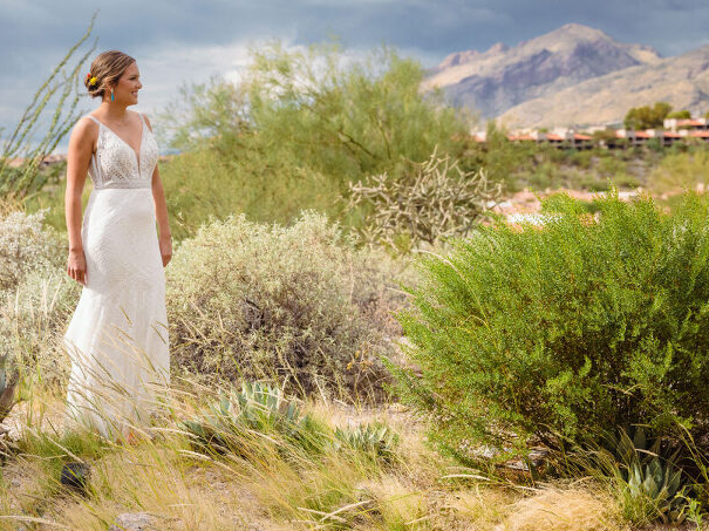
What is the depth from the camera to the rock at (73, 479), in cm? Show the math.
Edge pixels: (78, 461), (78, 492)
True span across the line of sight ≈ 12.7 cm
Span in pixels = 492 - 461 = 31 px
Focal length ≈ 740 px
Distance from the camera = focal length * true span / span in pixels = 740 * 12.7 / 31 = 303.2 cm
